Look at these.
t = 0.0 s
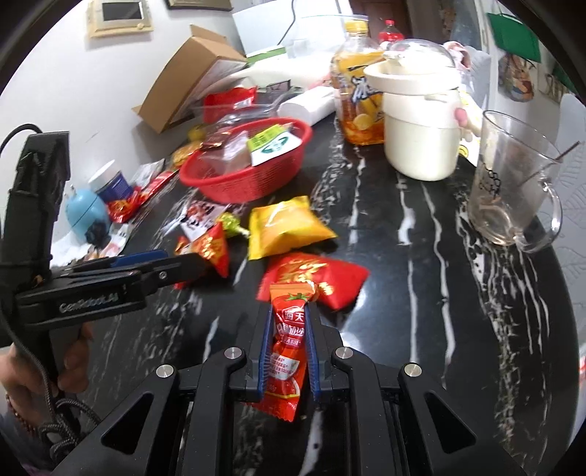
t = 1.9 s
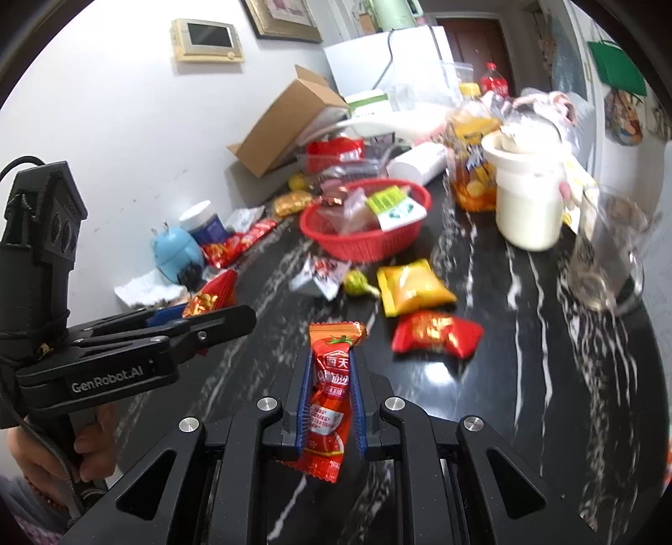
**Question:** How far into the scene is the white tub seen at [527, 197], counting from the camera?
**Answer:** 21.0 cm.

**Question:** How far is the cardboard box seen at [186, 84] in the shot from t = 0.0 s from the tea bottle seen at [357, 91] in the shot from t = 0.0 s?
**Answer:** 34.8 cm.

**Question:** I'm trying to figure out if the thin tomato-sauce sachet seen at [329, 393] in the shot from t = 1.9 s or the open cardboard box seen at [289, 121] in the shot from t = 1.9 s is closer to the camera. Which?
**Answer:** The thin tomato-sauce sachet.

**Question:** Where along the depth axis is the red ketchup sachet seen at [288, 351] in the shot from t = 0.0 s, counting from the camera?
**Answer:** 10.4 cm.

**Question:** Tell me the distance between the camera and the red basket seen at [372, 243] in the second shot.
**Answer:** 28.8 cm.

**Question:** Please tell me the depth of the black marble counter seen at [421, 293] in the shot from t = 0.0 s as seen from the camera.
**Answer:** 15.1 cm.

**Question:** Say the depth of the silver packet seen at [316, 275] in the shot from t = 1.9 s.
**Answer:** 29.5 cm.

